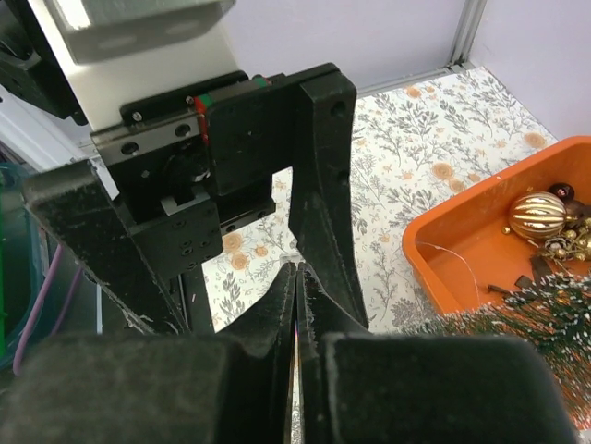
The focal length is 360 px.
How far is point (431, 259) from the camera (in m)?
0.562
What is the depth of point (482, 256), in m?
0.563
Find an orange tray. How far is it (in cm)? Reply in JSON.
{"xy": [464, 226], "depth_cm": 55.2}
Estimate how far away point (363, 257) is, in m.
0.581
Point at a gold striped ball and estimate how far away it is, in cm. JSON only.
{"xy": [538, 213], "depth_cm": 52.2}
